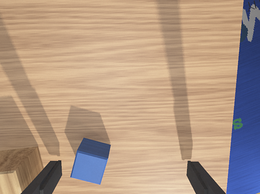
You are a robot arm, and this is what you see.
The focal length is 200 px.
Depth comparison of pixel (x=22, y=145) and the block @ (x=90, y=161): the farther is pixel (x=22, y=145).
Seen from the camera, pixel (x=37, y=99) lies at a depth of 15.3 cm.
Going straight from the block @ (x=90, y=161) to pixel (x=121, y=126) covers 3.5 cm.
